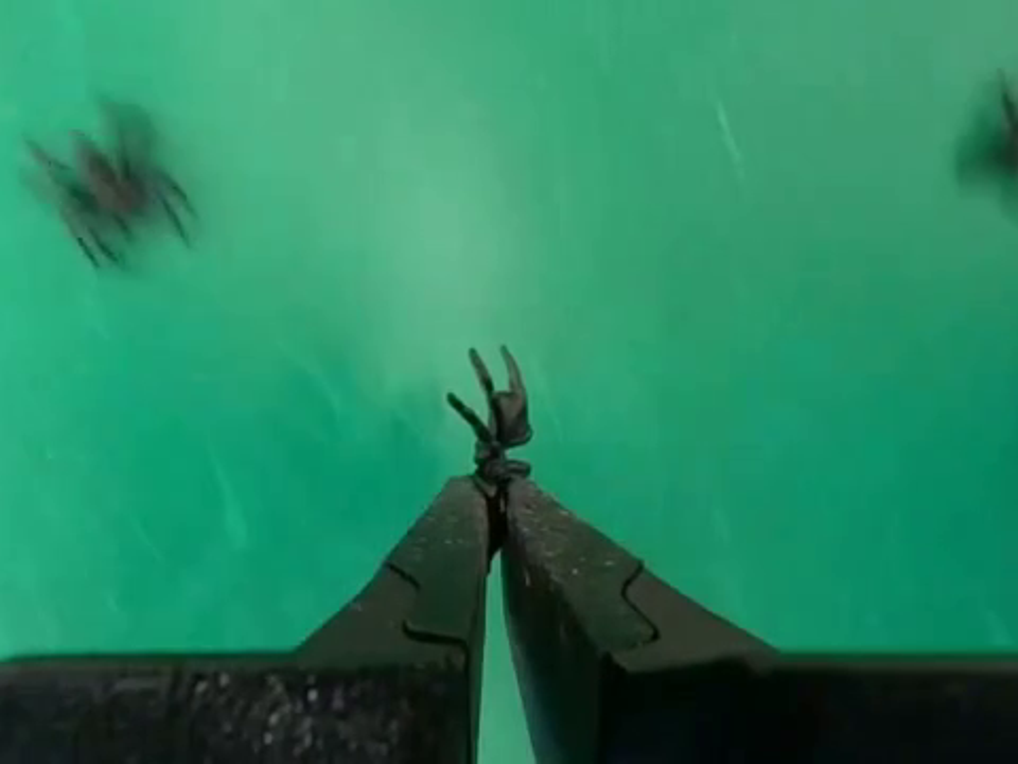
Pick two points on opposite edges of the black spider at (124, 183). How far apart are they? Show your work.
Actual span: about 2.3 cm
Edge pixels: (61, 214), (159, 167)
Apparent span = sqrt((159 - 61)^2 + (214 - 167)^2) = 109 px
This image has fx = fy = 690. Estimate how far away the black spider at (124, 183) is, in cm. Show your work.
Distance from the camera = focal length * actual span / apparent span = 690 * 2.3 / 109 = 14.6 cm
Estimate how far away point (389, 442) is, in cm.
15.5
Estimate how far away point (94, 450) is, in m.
0.146
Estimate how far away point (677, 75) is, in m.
0.163
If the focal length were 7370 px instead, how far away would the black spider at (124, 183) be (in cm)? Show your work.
Distance from the camera = focal length * actual span / apparent span = 7370 * 2.3 / 109 = 155.5 cm
